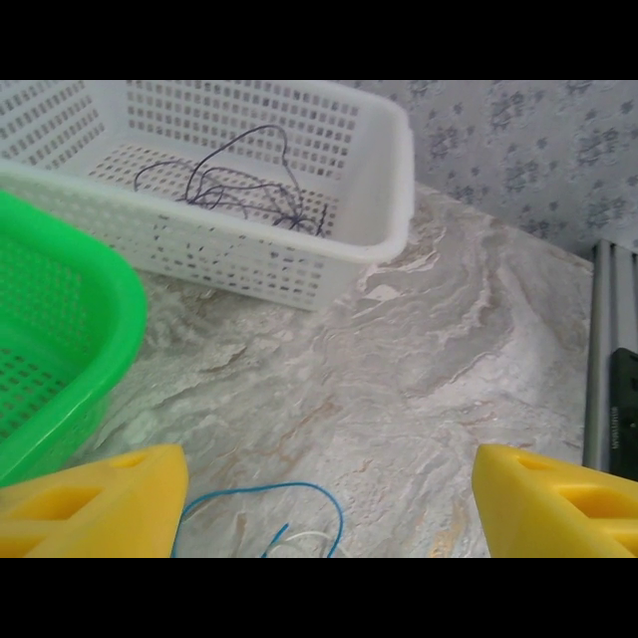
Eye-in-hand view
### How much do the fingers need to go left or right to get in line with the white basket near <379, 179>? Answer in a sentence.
I need to move sideways to line up with the white basket near <379, 179>, and the move is 45mm right.

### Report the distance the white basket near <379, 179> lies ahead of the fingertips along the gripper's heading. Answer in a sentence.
The axial distance from the jaws to the white basket near <379, 179> is 301mm.

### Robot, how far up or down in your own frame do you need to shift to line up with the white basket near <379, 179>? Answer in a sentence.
In the gripper's own frame, the white basket near <379, 179>'s up/down displacement from the approach line is 34mm up.

